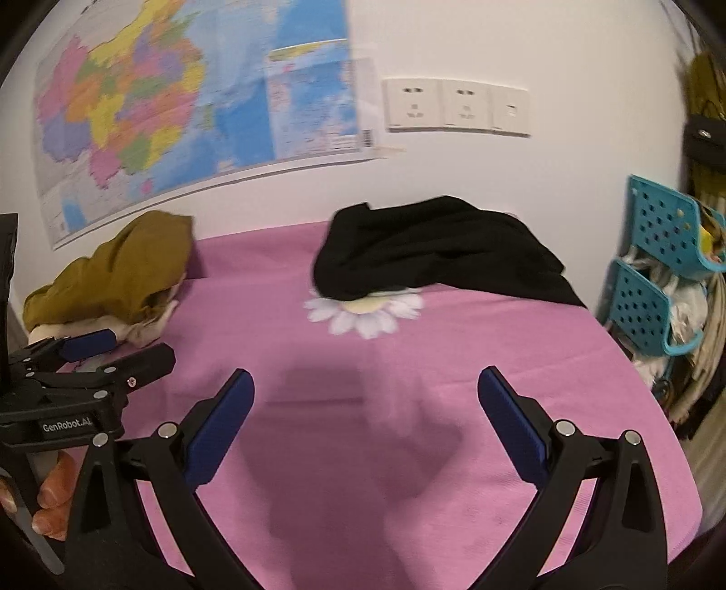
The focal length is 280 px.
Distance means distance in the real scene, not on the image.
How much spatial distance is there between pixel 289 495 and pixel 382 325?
184mm

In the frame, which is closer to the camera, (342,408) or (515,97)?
(342,408)

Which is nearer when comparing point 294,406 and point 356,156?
point 294,406

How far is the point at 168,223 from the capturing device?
1.232 feet

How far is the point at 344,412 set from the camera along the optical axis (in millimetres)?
204

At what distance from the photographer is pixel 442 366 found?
0.232 meters

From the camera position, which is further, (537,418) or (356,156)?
(356,156)

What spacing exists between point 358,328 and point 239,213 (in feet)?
1.002

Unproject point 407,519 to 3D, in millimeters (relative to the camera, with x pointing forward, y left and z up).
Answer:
(130, -26, -140)

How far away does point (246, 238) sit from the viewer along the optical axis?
1.441 feet

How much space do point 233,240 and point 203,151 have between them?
16.6 cm

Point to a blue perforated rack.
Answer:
[658,272]

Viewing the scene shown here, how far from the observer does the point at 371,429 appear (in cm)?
19.0

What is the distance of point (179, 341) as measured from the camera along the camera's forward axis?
282 millimetres

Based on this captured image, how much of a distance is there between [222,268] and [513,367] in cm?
46.2

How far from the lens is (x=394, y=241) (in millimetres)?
379

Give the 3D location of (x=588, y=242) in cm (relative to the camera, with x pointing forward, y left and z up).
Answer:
(47.1, -49.5, 11.3)

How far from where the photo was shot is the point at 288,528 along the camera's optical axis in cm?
12.7
